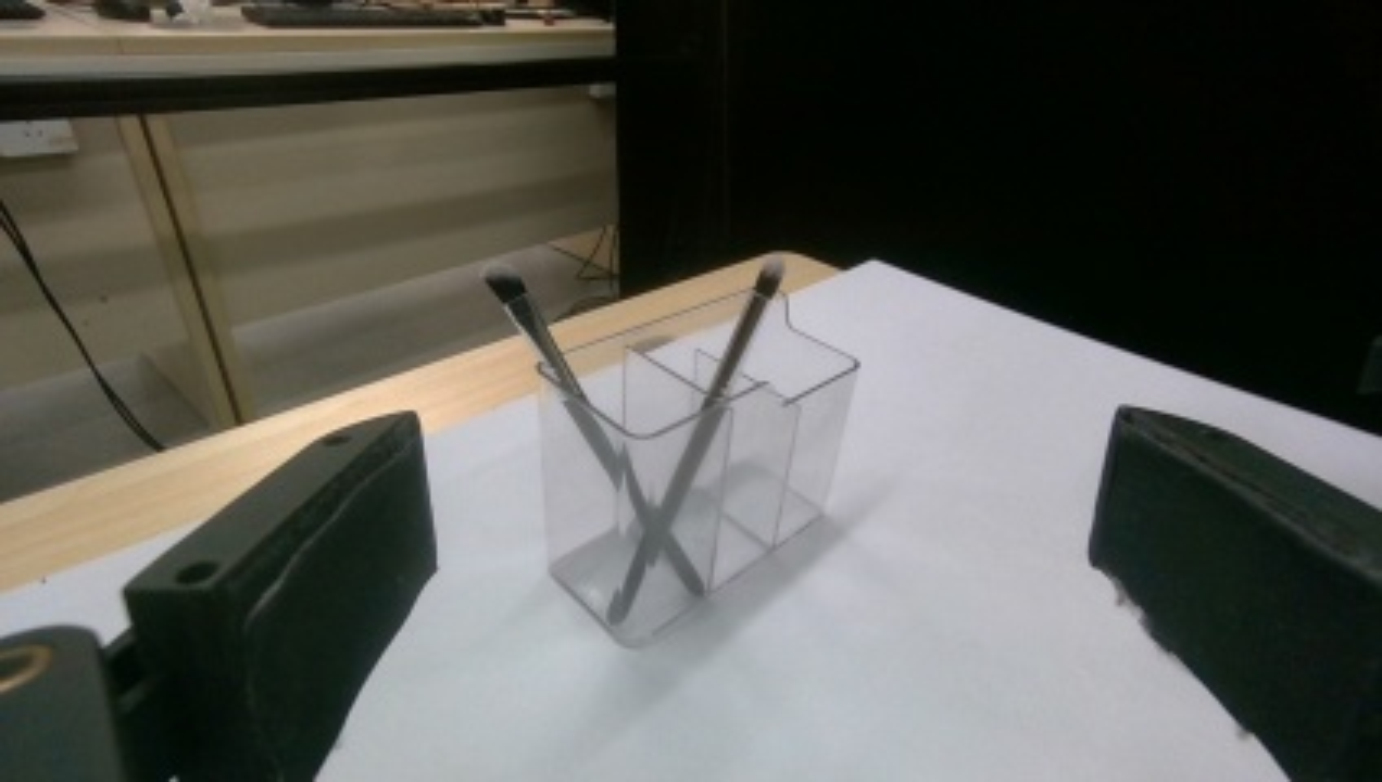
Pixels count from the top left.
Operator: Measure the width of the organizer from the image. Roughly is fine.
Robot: around 14 centimetres
